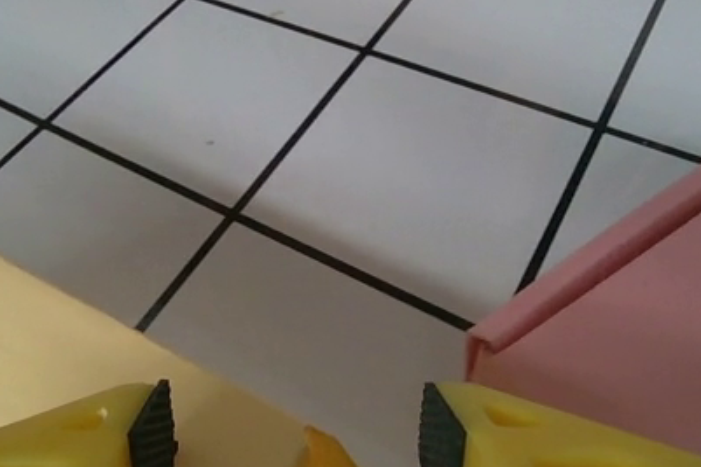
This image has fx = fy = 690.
Fingertips to the pink box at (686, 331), what's the distance (inches)?
5
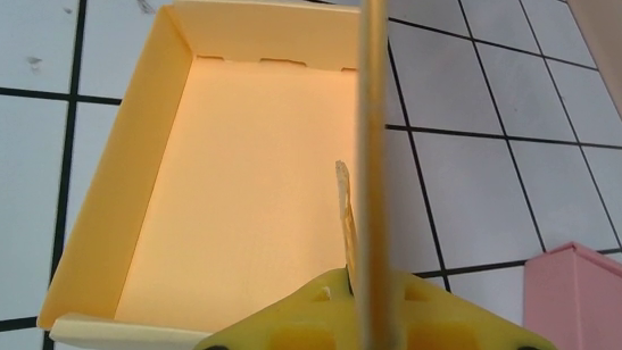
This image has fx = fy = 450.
Fingertips to the pink paper box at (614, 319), what's the distance (inches)?
10
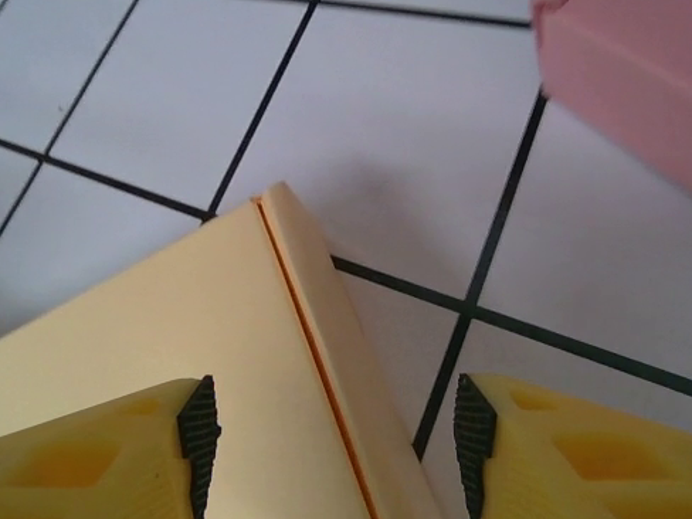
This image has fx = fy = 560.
Fingertips to the pink box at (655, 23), what's the distance (inches)?
5
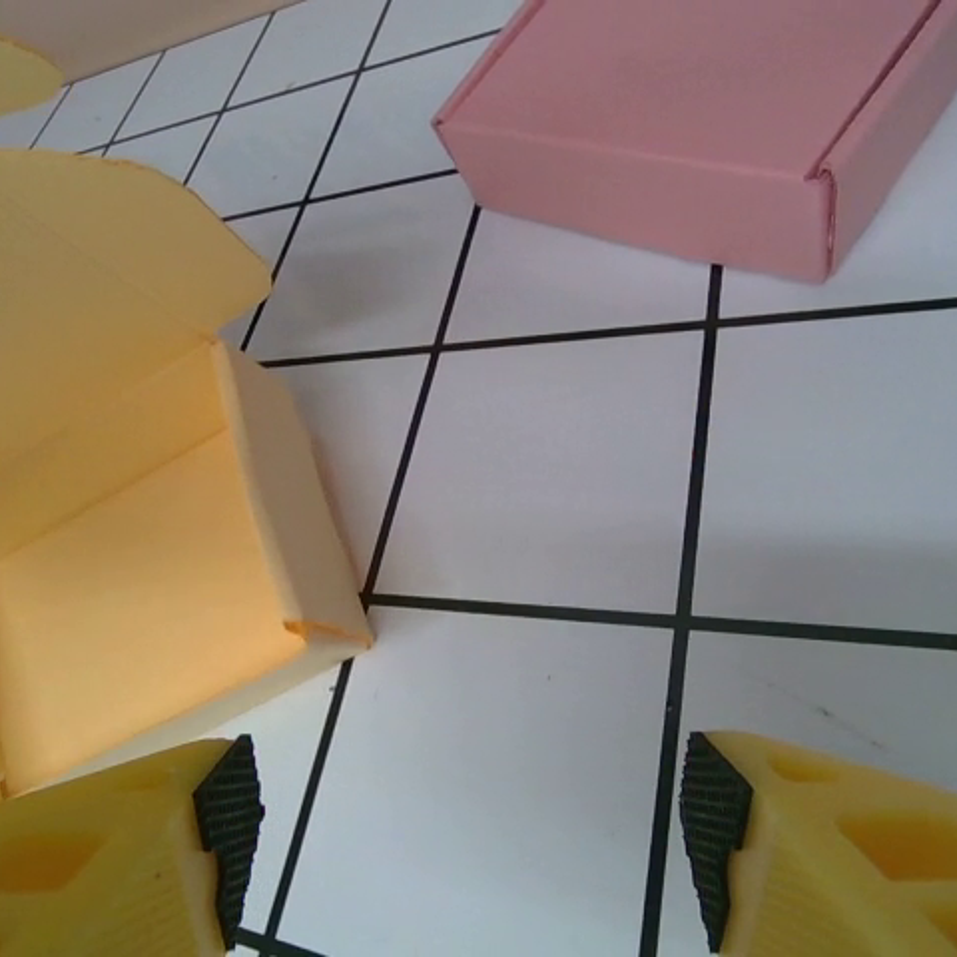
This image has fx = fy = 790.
Fingertips to the pink box at (742, 134), what's the distance (inches)?
8
